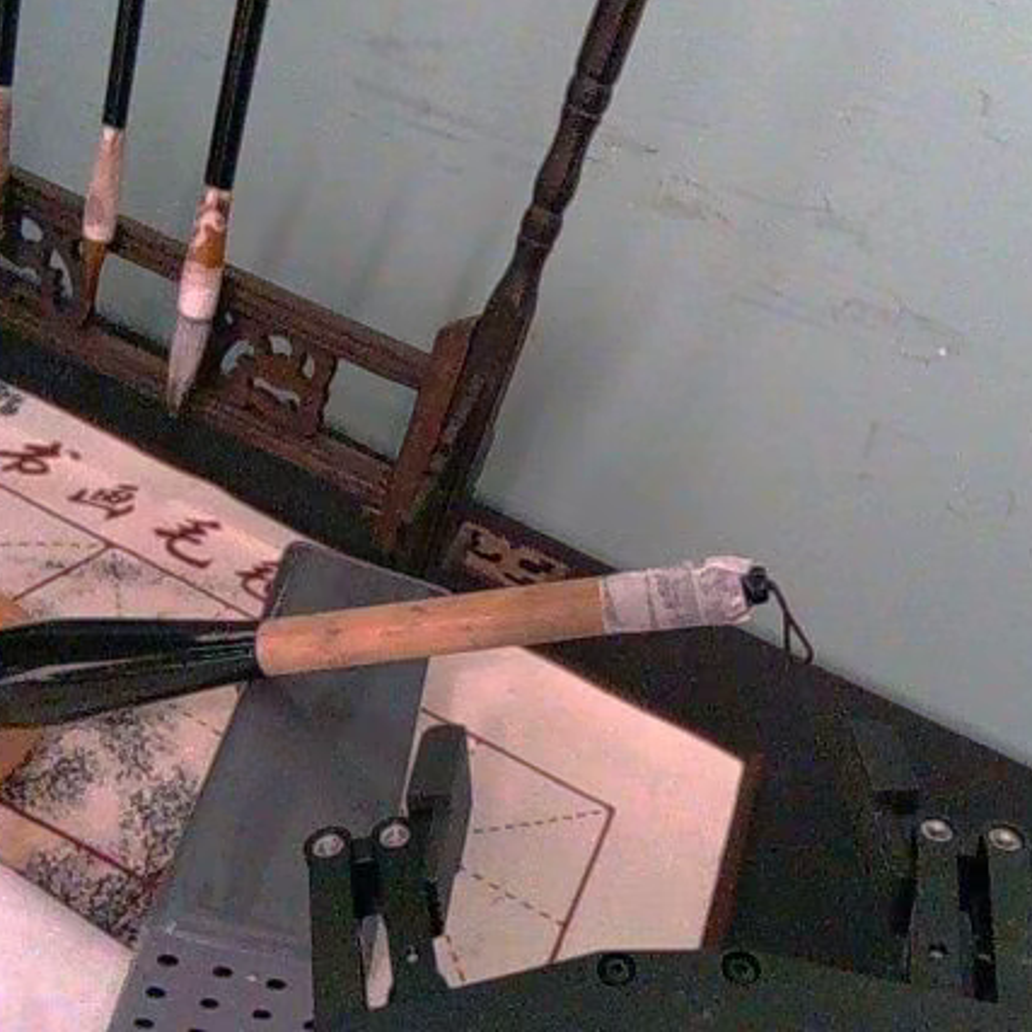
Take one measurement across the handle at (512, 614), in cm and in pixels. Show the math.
Real size ≈ 11.0 cm
Edge pixels: (257, 644), (742, 588)
Size in pixels = √((742 − 257)² + (644 − 588)²) = 488 px
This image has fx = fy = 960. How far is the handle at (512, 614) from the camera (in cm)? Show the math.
Depth = focal length × real size ÷ size in pixels = 960 × 11.0 ÷ 488 = 21.6 cm
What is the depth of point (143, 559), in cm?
34.0
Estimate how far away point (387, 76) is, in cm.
40.9
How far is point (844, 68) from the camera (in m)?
0.356
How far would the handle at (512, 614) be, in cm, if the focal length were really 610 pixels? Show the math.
Depth = focal length × real size ÷ size in pixels = 610 × 11.0 ÷ 488 = 13.8 cm
